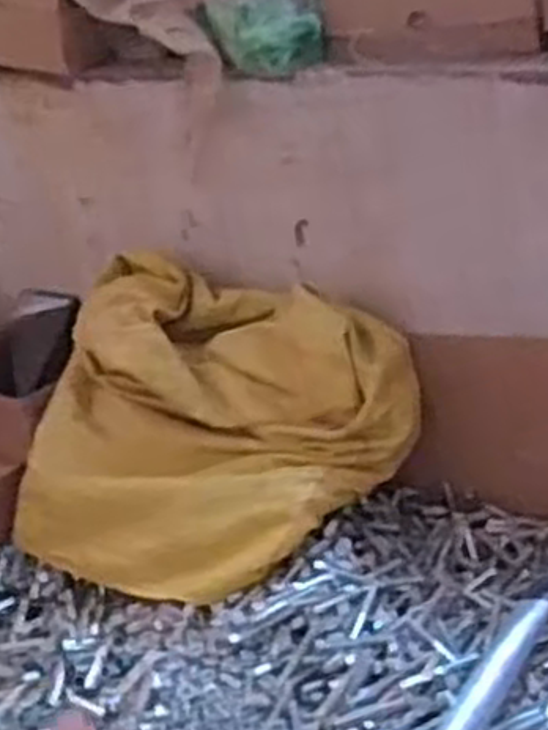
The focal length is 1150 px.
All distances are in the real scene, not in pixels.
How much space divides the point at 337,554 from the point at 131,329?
236 mm

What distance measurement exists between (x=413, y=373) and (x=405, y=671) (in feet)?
0.81

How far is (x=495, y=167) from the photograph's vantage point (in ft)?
2.64

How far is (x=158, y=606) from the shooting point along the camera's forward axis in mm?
881

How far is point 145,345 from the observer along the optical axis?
2.921ft

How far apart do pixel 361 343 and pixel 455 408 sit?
0.326 feet

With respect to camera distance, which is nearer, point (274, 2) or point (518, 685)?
point (518, 685)

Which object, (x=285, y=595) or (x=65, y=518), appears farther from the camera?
(x=65, y=518)

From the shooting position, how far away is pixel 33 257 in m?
1.12

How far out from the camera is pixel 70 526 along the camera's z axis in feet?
3.07

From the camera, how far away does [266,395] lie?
889mm

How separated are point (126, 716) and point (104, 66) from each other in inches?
21.04

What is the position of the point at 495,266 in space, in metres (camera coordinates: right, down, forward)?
(0.163, -0.072, 0.840)

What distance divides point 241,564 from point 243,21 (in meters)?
0.39

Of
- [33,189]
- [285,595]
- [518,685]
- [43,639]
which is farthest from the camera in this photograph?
[33,189]

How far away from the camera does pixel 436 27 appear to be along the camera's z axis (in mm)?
822

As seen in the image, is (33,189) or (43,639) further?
(33,189)

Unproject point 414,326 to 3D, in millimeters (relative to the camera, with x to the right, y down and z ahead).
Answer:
(111, -30, 904)

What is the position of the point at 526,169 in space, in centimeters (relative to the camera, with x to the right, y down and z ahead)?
(17.4, -13.5, 79.0)

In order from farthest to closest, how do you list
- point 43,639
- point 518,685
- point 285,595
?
point 43,639 → point 285,595 → point 518,685

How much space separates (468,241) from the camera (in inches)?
33.21

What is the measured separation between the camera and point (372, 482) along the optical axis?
2.912 feet

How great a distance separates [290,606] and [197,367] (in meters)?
0.21
